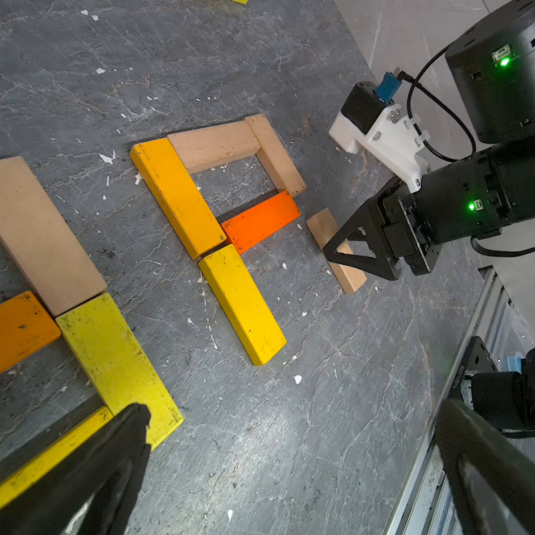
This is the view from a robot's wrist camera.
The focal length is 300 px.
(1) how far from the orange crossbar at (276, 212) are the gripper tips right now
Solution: ~21.3cm
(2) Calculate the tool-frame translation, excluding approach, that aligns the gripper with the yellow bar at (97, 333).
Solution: Left: 11.4cm / down: 2.8cm
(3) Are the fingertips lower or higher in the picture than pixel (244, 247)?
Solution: Lower
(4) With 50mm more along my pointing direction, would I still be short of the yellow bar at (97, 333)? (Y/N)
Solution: Y
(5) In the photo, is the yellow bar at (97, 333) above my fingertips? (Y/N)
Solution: Y
